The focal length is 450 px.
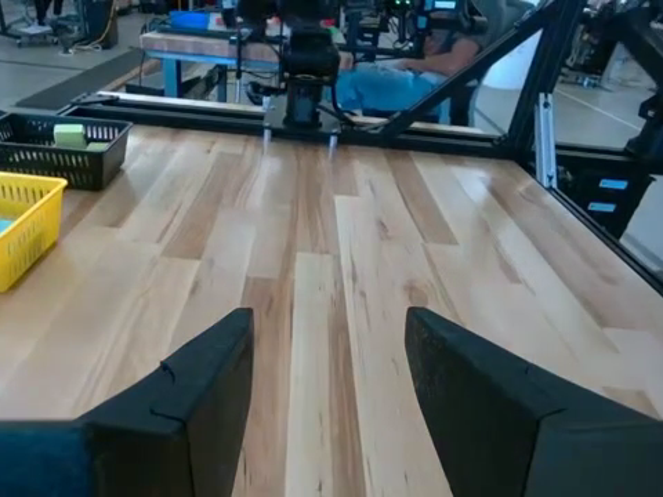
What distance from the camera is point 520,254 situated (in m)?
0.502

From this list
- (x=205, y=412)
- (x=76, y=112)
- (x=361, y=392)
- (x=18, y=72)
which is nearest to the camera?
(x=205, y=412)

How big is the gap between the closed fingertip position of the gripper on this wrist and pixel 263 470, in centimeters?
17.2

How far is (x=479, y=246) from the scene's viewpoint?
0.506 m

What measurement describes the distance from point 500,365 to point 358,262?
36.7 centimetres

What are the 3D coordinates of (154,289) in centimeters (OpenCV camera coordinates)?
(-14.8, 3.4, 36.2)

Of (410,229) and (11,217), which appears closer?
(11,217)

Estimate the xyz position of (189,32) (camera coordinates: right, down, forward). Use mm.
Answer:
(-521, -793, 1600)

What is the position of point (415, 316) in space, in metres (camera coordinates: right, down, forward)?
(0.019, 0.016, 0.103)

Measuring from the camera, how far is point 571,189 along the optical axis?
0.814 metres

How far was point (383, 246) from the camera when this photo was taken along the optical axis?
47.7 cm

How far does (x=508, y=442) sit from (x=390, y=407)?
0.240 m

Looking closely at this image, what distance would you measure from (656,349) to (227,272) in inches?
14.54

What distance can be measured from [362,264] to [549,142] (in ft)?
1.481

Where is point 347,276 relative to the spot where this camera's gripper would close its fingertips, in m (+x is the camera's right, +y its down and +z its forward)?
(0.013, 0.006, 0.309)

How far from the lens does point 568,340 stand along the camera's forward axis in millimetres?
384

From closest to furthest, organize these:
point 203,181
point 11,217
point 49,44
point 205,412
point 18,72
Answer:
point 205,412, point 11,217, point 203,181, point 18,72, point 49,44

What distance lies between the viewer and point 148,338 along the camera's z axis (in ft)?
1.026

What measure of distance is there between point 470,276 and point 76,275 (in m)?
0.362

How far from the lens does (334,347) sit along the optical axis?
33.5cm

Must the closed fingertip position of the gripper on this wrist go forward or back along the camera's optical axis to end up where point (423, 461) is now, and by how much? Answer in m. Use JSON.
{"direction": "forward", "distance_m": 0.154}

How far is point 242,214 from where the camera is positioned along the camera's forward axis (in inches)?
19.54

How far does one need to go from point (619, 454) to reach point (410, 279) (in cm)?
38.4

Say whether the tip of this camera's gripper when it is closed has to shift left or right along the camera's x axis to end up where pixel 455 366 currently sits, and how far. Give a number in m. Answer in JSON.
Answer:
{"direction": "right", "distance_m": 0.021}

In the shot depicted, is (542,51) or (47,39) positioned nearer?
(542,51)

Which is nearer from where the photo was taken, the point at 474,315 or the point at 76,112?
the point at 474,315

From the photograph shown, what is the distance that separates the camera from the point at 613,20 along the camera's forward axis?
0.774 meters
